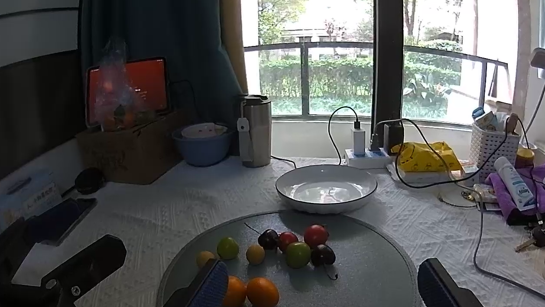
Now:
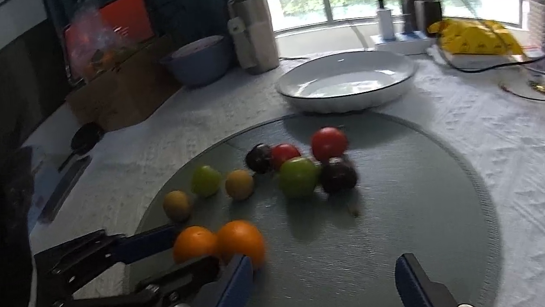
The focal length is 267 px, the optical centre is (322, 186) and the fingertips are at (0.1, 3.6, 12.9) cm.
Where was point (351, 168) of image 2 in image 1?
[332, 251]
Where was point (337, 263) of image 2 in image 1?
out of view
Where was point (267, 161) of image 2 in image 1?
[275, 241]
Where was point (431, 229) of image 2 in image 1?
[379, 290]
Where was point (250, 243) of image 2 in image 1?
[272, 291]
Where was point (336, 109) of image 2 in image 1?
[319, 211]
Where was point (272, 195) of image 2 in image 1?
[277, 264]
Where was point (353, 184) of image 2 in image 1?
[332, 261]
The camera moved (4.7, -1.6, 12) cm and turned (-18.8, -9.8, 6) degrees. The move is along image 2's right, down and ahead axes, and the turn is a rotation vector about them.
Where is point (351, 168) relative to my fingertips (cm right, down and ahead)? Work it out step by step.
Match in image 1: (332, 251)
Lens distortion: small
Without the rotation = (332, 251) rotated by (18.8, 9.8, -6) degrees = (380, 159)
Parallax in x = 380 - 351 = 29 px
Pixels from centre = 380 - 322 = 58 px
Depth = (focal length * move right - pixels from centre * move ahead) / parallax = (267 * 4.7 - 58 * 12) / 29 = (1254.9 - 696) / 29 = 558.9 / 29 = 19.3 cm
Right of the camera = (x - centre x) * depth / focal length = (351 - 322) * 19.3 / 267 = 2.1 cm
Down from the camera = (y - centre y) * depth / focal length = (168 - 186) * 19.3 / 267 = -1.3 cm
Offset = (right, down, depth) - fingertips = (2.1, -1.3, 19.3) - (0.1, 3.6, 12.9) = (2.0, -4.9, 6.4) cm
Between the fingers? no
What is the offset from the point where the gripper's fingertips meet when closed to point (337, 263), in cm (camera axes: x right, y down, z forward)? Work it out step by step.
Match in image 1: out of view, so can't triangulate
Depth by eye ~ 16.2 cm
Right of the camera ~ 0.9 cm
Down from the camera ~ 4.9 cm
Offset = (right, down, depth) - fingertips = (0.9, 4.9, 16.2) - (0.1, 3.6, 12.9) = (0.8, 1.3, 3.3) cm
Between the fingers? no
